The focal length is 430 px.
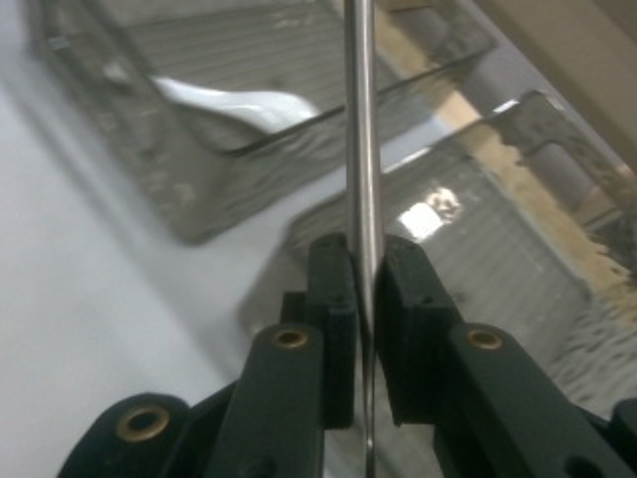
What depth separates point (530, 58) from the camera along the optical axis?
4.246 feet

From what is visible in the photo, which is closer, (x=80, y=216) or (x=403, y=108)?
(x=80, y=216)

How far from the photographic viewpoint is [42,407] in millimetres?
163

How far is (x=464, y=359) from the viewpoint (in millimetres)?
65

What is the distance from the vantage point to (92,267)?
0.20m

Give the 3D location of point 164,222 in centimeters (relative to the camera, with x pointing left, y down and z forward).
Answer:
(7.8, -0.9, 21.9)

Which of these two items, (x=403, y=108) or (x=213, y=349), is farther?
(x=403, y=108)

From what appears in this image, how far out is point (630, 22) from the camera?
1090 millimetres

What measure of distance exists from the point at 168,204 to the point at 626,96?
139.4 cm

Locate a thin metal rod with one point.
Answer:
[361, 130]

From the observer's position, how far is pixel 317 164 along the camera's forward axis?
244 millimetres

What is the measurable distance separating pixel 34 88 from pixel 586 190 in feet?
1.17

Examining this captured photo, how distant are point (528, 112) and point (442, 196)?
0.288 ft

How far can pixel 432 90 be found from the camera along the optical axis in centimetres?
29.5

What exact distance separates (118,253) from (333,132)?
119mm

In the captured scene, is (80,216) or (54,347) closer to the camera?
(54,347)

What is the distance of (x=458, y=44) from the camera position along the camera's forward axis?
1.089 ft

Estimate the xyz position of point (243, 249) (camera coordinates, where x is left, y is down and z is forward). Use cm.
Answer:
(4.0, 0.6, 23.1)
